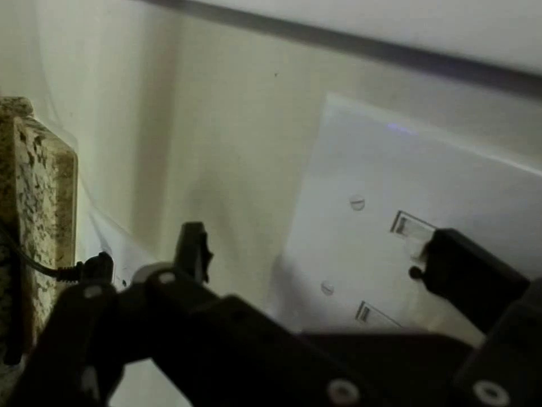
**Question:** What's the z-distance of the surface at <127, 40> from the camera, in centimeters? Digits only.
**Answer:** 28.6

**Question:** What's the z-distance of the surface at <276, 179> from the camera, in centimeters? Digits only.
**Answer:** 20.9

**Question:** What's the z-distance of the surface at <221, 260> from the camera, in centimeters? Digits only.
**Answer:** 24.7

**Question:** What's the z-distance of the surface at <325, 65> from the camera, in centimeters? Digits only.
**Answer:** 18.2

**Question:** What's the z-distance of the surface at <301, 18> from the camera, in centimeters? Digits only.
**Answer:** 18.6

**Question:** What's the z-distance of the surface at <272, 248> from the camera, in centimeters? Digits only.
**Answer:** 21.7

